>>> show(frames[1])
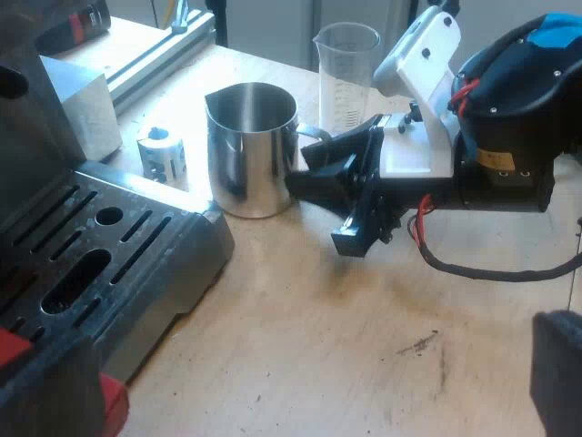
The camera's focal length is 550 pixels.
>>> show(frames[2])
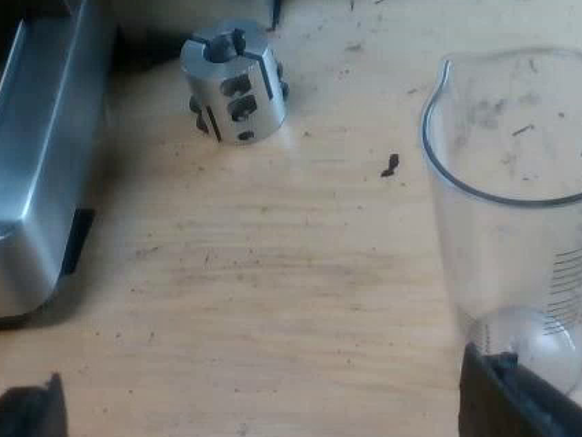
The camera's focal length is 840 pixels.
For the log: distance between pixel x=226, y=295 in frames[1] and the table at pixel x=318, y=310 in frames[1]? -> Just about 0.072 m.
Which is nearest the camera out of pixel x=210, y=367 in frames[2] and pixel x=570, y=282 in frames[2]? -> Pixel x=570, y=282 in frames[2], it seems.
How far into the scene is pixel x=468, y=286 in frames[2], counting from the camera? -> The depth is 0.242 m.
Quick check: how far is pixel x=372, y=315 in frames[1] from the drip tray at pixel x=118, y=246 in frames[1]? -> I'd say 0.188 m.
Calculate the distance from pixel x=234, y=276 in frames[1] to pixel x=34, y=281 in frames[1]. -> The distance is about 0.141 m.
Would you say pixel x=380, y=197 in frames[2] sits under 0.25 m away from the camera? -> no
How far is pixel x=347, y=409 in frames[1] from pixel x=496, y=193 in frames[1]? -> Just about 0.166 m.
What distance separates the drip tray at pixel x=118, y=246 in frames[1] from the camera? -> About 0.372 m.
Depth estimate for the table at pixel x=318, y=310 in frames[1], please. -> Looks like 0.413 m.
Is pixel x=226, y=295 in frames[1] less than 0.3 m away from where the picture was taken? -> no
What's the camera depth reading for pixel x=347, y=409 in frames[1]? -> Maybe 0.358 m.
